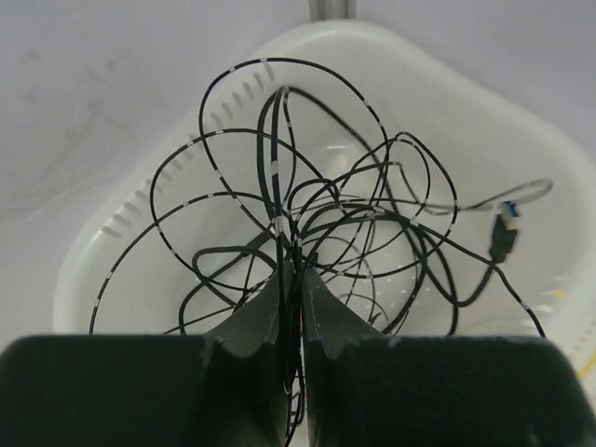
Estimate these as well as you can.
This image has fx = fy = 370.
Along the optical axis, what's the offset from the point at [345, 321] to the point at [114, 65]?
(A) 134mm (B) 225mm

(A) 134mm

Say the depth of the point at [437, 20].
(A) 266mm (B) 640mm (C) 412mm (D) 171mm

(A) 266mm

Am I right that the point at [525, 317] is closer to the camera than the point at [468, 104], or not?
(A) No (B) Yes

(B) Yes

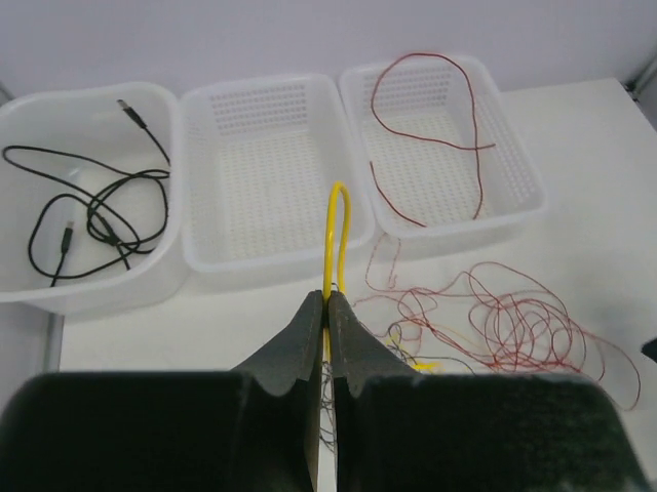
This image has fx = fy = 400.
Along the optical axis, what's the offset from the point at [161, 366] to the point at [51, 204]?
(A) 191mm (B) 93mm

(B) 93mm

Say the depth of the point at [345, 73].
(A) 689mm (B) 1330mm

(A) 689mm

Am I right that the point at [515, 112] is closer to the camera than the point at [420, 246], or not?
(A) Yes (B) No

(B) No

